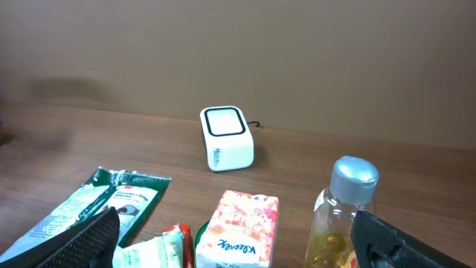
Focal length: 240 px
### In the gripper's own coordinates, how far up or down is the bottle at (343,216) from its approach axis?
Shift 6.0 cm down.

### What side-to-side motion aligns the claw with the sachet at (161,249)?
Looks like 8.2 cm left.

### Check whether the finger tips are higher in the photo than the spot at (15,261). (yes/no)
Yes.

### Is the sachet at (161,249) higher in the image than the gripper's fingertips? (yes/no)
No.

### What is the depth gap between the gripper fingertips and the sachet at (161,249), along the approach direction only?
11.2 cm.

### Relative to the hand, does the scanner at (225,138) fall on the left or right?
From what I can see, left.

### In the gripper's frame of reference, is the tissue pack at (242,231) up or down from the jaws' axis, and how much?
Move 7.4 cm down.

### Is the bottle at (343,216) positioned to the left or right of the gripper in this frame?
Should be right.

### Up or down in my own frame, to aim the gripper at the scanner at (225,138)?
Move down.

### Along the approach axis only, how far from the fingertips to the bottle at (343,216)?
Roughly 6.6 cm.

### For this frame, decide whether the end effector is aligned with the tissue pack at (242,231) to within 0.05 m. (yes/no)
no

